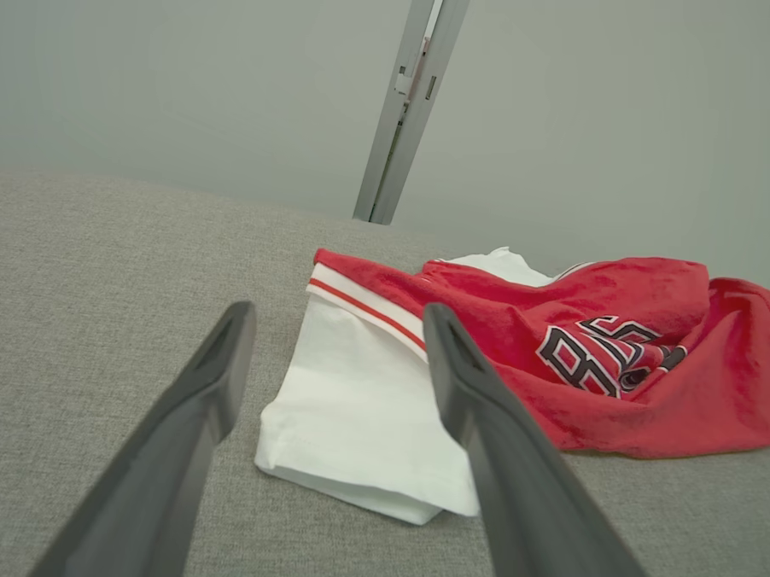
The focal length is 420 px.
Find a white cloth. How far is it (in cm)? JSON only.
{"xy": [354, 440], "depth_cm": 19.6}
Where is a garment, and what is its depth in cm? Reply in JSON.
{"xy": [654, 359], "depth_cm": 26.3}
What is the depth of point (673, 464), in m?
0.248
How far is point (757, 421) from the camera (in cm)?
27.8
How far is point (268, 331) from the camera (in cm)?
26.1
